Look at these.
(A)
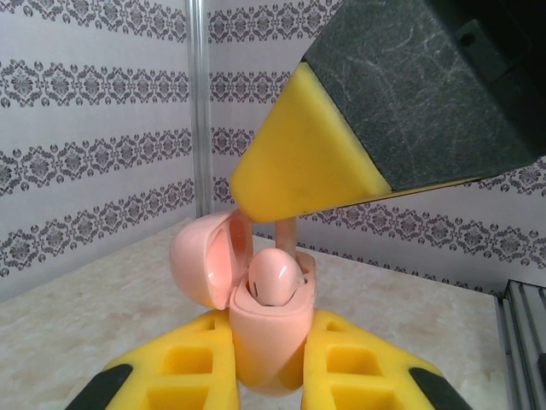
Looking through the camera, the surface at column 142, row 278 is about 61.9 cm away.
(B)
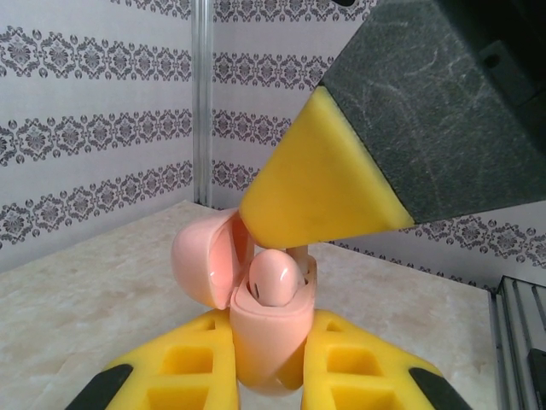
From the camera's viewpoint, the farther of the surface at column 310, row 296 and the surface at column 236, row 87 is the surface at column 236, row 87.
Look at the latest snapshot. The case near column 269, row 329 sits 7.3 cm from the camera.
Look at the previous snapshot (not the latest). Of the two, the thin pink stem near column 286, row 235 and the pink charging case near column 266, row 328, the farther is the thin pink stem.
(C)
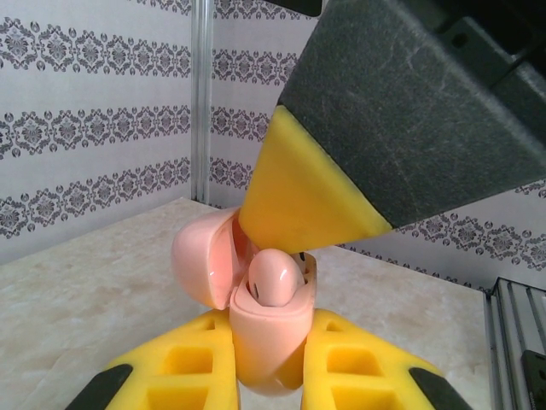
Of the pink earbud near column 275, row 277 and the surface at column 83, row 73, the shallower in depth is the pink earbud near column 275, row 277.
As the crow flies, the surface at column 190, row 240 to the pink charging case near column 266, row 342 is 3.2 cm.
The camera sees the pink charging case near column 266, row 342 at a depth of 7.9 cm.
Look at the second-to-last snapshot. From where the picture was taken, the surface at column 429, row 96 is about 6.0 cm away.
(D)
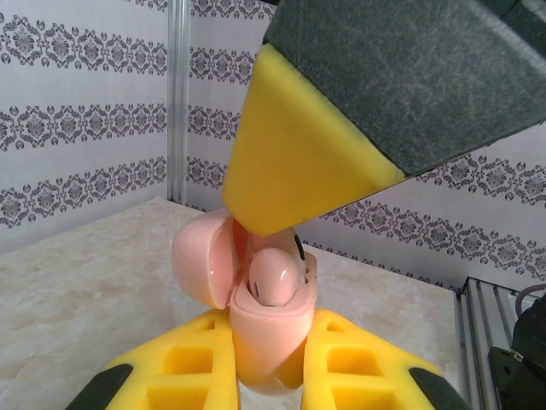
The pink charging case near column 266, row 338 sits 7.9 cm from the camera.
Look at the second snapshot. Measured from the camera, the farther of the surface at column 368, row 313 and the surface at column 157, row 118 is the surface at column 157, row 118.
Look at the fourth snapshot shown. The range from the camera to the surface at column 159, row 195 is 89.5 cm.
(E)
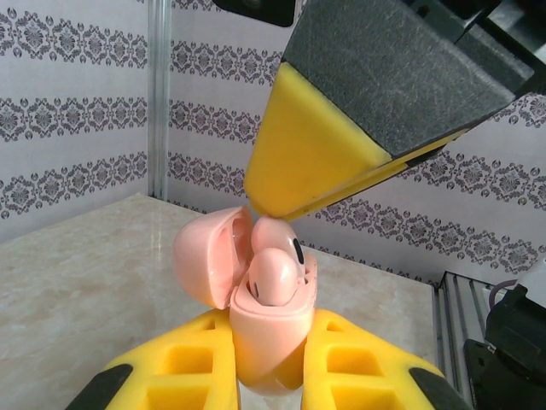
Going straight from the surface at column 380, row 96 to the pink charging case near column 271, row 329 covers 5.8 cm.
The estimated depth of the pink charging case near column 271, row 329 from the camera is 7.2 cm.
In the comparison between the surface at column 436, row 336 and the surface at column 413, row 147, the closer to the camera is the surface at column 413, row 147.
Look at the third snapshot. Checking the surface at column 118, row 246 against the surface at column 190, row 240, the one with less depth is the surface at column 190, row 240.
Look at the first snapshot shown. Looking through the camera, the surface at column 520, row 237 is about 60.3 cm away.
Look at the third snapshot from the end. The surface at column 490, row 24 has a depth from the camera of 6.5 cm.
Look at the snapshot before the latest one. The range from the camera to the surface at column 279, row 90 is 6.1 cm.
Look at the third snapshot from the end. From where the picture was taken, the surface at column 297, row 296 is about 8.5 cm away.
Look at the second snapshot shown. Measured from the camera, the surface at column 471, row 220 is 63.7 cm away.
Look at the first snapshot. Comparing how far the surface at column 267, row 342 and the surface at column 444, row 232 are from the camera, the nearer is the surface at column 267, row 342.
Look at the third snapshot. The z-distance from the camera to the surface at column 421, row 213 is 6.5 cm.
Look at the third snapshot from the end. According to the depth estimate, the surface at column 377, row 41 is 6.3 cm from the camera.
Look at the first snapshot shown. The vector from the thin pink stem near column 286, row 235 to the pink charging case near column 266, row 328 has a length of 2.9 cm.
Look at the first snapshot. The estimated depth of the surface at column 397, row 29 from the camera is 6.5 cm.
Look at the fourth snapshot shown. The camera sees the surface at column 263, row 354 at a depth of 8.1 cm.
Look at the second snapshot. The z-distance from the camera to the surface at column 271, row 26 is 72.5 cm.
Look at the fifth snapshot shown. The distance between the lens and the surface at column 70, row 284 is 49.6 cm.
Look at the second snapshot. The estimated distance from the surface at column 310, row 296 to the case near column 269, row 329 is 1.4 cm.
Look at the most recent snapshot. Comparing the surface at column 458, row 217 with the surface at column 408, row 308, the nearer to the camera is the surface at column 408, row 308.
